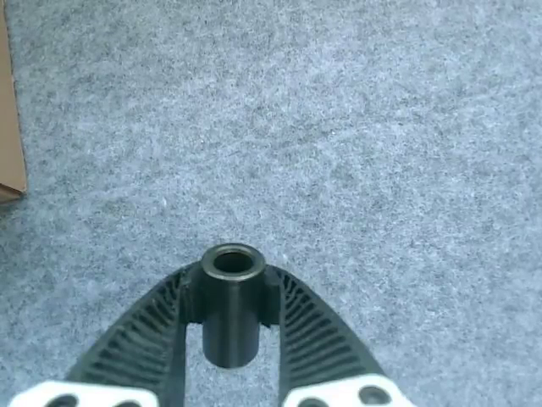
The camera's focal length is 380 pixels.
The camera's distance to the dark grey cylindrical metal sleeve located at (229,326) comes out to 11.3 centimetres.
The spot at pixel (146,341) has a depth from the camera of 9.0 centimetres.
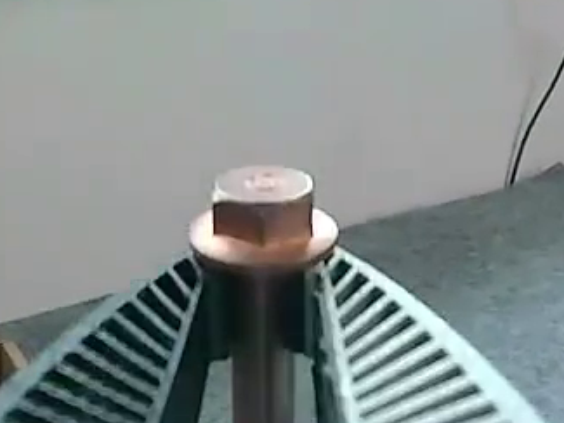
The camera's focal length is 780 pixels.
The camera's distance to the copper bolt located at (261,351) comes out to 11.8 centimetres.
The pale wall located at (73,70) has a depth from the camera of 43.2 centimetres.
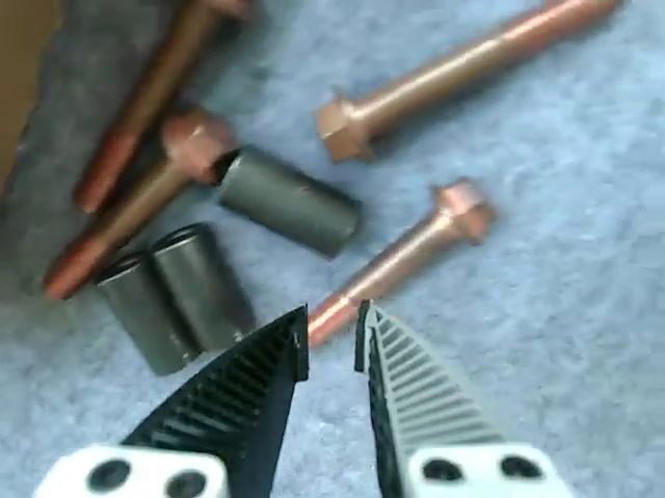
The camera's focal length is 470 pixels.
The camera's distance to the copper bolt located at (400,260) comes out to 12.4 centimetres.
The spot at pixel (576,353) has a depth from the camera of 14.4 centimetres.
